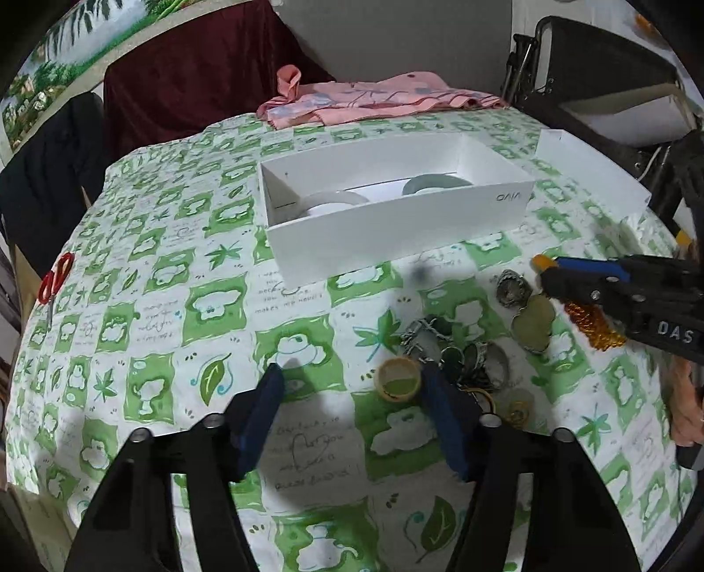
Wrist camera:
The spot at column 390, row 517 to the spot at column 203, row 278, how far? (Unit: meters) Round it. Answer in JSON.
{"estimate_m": 0.18}
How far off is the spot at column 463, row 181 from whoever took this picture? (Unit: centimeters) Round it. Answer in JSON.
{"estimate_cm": 22}
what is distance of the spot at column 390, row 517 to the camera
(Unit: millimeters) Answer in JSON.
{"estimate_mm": 82}
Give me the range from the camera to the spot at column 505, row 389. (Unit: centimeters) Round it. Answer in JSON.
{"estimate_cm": 11}
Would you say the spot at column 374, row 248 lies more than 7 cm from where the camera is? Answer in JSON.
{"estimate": true}
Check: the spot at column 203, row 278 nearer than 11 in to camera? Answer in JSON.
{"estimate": true}
